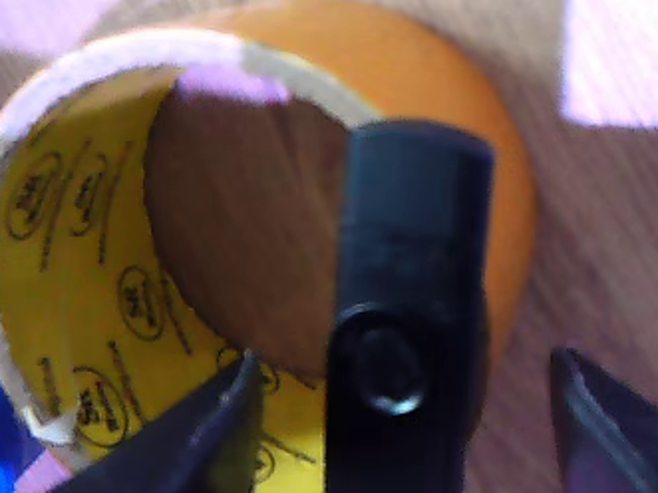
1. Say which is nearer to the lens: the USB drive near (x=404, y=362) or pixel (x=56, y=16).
the USB drive near (x=404, y=362)
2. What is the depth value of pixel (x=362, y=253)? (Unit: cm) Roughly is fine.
11 cm
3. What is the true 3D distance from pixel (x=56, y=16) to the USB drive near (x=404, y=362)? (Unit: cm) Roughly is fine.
11 cm
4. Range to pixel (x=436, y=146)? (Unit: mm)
105 mm
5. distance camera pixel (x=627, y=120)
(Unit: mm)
152 mm
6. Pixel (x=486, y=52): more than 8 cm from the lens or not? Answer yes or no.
yes
